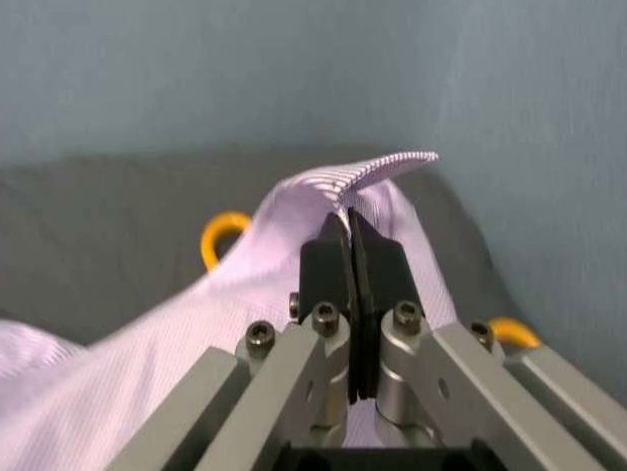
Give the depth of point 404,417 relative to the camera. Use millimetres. About 94mm from the camera.
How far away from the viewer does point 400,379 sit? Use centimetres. It's about 9.0cm away.
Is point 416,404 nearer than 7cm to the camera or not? Nope
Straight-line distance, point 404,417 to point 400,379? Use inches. 0.4in
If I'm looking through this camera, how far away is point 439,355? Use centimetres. I'd say 7.6cm.
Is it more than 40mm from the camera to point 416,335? Yep
